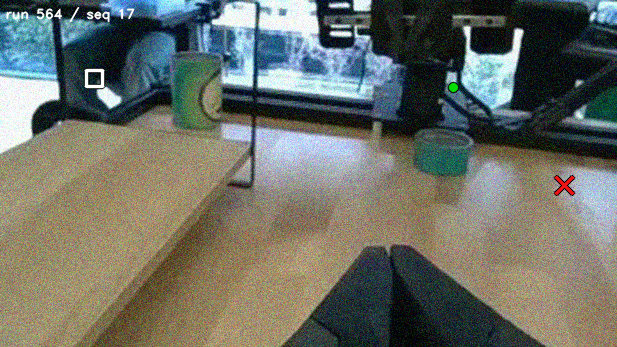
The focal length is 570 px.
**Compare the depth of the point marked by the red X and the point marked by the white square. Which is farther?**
the point marked by the white square

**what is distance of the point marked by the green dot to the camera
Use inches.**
~32.7 inches

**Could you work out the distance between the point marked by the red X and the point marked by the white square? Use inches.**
~99.8 inches

